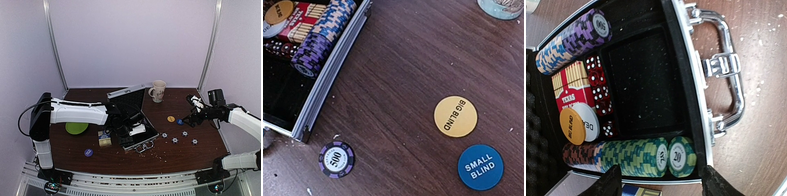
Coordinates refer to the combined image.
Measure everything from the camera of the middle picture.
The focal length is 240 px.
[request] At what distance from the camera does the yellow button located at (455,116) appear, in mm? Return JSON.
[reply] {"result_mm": 254}
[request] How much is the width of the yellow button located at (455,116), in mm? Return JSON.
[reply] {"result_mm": 48}
